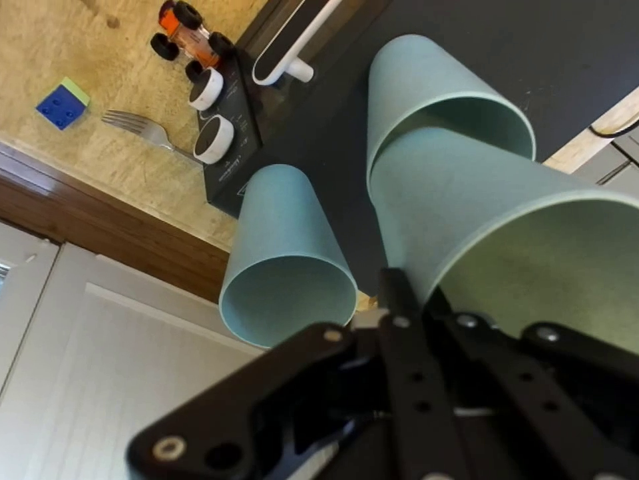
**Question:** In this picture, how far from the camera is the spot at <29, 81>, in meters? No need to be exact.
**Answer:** 0.53 meters

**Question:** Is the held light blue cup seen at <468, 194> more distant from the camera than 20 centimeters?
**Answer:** nope

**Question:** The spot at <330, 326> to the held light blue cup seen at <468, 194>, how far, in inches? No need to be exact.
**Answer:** 3 inches

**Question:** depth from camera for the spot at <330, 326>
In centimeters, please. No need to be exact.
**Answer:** 12 centimeters

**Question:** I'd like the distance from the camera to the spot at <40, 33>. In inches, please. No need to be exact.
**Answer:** 20 inches

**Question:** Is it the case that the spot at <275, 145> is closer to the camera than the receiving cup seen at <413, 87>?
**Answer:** nope

